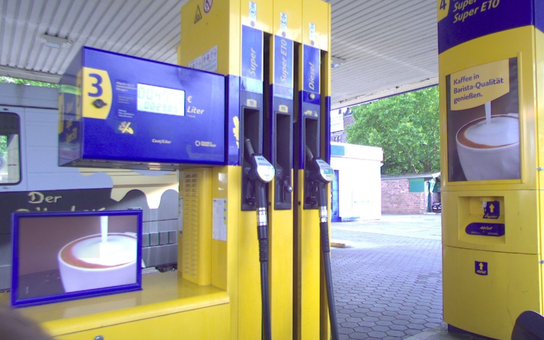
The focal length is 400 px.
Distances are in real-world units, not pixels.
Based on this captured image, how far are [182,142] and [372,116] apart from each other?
39.9m

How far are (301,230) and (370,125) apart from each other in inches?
1192

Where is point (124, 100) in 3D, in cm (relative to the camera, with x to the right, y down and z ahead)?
(-44, -20, 125)

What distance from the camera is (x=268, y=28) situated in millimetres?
1449

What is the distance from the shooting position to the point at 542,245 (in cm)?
1225

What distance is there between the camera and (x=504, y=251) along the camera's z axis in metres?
10.5

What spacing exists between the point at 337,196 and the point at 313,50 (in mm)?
22048

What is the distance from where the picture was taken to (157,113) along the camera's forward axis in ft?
4.22

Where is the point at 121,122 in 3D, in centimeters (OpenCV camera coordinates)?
(-52, -16, 145)

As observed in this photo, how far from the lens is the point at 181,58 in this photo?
1.36 m

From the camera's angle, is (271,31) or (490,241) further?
(490,241)

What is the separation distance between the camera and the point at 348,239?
13.4m

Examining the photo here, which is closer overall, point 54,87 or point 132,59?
point 132,59

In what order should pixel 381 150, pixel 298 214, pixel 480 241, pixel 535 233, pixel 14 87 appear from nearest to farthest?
1. pixel 14 87
2. pixel 298 214
3. pixel 480 241
4. pixel 535 233
5. pixel 381 150

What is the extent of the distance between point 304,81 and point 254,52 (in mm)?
285

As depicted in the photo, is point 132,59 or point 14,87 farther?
point 14,87

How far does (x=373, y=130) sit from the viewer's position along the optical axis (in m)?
37.0

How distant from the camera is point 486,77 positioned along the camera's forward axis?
11.0 feet

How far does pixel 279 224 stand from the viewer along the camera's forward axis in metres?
10.7

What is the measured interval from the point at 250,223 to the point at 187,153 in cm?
1937

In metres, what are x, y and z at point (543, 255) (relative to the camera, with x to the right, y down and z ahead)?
(6.89, 2.09, 9.55)

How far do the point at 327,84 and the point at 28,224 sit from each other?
417 cm

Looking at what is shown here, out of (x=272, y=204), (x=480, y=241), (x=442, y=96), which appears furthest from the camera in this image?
(x=272, y=204)
